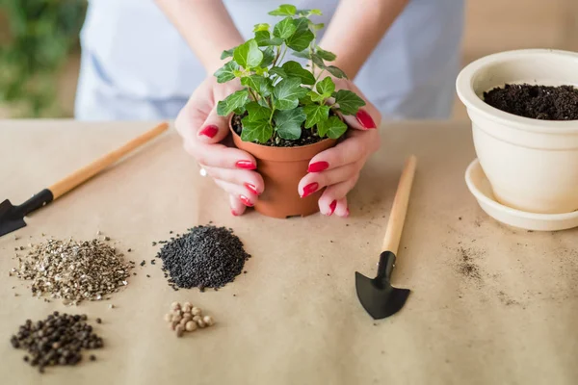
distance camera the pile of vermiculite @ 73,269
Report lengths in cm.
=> roughly 93.4 centimetres
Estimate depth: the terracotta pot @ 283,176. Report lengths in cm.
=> roughly 97.3 centimetres
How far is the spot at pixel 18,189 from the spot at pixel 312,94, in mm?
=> roughly 367 millimetres
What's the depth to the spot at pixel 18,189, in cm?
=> roughly 105.7 centimetres
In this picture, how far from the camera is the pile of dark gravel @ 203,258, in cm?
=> roughly 94.4 centimetres
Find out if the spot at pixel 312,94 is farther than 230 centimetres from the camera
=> no
